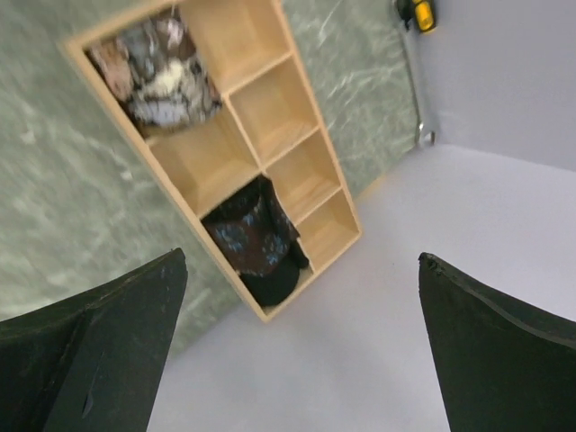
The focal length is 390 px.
> Report the depth value at pixel (323, 383).
(A) 0.37 meters (B) 0.18 meters (C) 1.58 meters (D) 0.76 meters
A
> How far off is pixel (31, 401) from pixel (323, 383)?
(A) 0.33 meters (B) 0.22 meters (C) 0.75 meters (D) 0.50 meters
A
> Give me the depth of pixel (507, 232).
(A) 0.41 meters (B) 0.19 meters (C) 0.09 meters
A
> Has pixel (31, 401) got more than 0.06 meters of space between it and the camera?
(A) No (B) Yes
B
> Which has the lower depth value, pixel (20, 379) or pixel (166, 373)?
(A) pixel (166, 373) (B) pixel (20, 379)
B
> I'm trying to tell which is farther from the camera, pixel (565, 343) or pixel (239, 354).
(A) pixel (565, 343) (B) pixel (239, 354)
B
> Checking: how far is pixel (239, 354) from pixel (20, 379)?
(A) 0.84 meters (B) 0.08 meters (C) 0.38 meters (D) 0.18 meters
C
> Please give distance of pixel (565, 343) from pixel (507, 232).
(A) 0.39 meters (B) 0.11 meters (C) 0.21 meters (D) 0.06 meters
A
